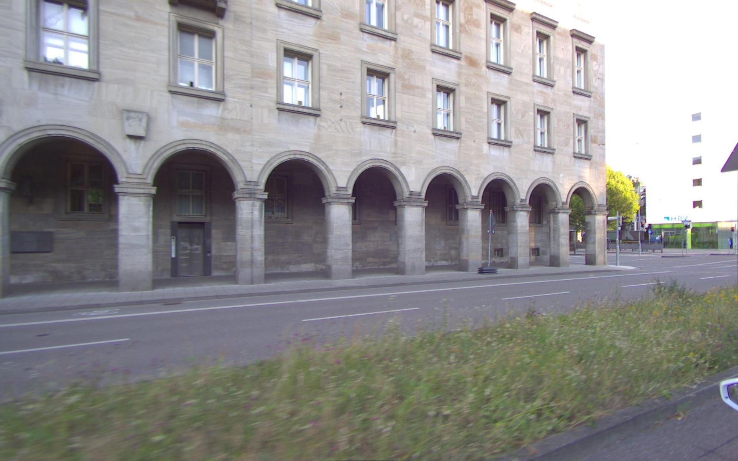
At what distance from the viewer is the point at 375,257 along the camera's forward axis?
2045 cm

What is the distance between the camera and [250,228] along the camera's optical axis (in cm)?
1396

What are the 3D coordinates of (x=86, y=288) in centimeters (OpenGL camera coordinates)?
(-896, -166, -1189)

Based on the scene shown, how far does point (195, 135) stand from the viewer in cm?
1305

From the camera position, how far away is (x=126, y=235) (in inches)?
475

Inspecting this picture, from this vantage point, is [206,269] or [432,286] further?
[206,269]

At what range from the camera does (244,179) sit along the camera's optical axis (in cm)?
1378

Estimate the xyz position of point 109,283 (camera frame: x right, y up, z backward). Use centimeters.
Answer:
(-899, -164, -1296)

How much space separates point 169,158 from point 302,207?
19.7ft

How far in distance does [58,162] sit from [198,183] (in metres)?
4.76

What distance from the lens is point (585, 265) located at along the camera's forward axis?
21435 millimetres

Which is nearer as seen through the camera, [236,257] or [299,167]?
[236,257]

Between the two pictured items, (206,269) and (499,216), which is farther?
(499,216)

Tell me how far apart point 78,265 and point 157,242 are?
107 inches

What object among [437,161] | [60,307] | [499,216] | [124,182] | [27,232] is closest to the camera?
[60,307]

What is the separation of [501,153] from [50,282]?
20178mm

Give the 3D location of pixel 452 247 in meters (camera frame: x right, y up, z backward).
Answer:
(4.95, -0.86, -23.11)

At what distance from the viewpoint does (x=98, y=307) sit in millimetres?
9440

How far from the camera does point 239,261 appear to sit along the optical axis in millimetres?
13755

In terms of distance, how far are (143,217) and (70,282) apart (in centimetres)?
363

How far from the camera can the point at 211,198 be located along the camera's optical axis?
16480 mm

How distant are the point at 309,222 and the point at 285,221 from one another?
1.22 m

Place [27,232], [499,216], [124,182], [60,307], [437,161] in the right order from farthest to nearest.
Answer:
[499,216]
[437,161]
[27,232]
[124,182]
[60,307]
